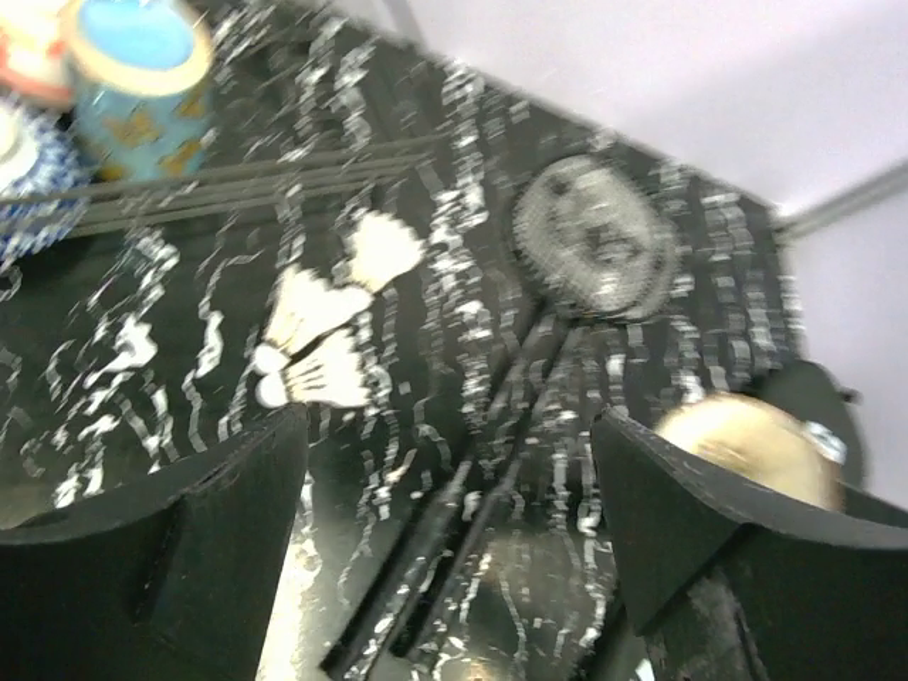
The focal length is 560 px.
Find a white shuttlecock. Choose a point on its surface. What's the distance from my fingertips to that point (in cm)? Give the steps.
Where the fingertips would meet: at (448, 417), depth ≈ 14.9 cm
White shuttlecock: at (386, 247), depth ≈ 53.7 cm
Forward = object depth − fingertip depth = 53.7 − 14.9 = 38.8 cm
Right of the fingertips ≈ -6.5 cm
Down from the fingertips ≈ -11.4 cm
Total distance = √(forward² + right² + down²) = √(38.8² + (-6.5)² + (-11.4)²) = 41.0 cm
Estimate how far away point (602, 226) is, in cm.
68.8
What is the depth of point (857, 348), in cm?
84.3
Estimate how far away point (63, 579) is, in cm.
5.7
